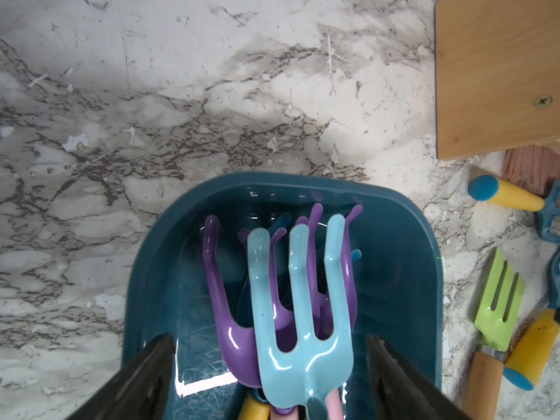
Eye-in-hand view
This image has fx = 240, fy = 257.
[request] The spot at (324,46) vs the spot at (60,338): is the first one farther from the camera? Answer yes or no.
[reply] Yes
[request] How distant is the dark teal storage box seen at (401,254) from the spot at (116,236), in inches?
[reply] About 6.9 inches
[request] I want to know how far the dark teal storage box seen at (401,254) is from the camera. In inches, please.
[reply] About 6.0 inches
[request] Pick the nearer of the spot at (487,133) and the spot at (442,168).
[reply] The spot at (487,133)
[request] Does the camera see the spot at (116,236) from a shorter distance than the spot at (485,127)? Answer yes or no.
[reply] Yes
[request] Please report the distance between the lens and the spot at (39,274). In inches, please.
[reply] About 4.7 inches
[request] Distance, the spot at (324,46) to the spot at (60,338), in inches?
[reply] About 10.1 inches
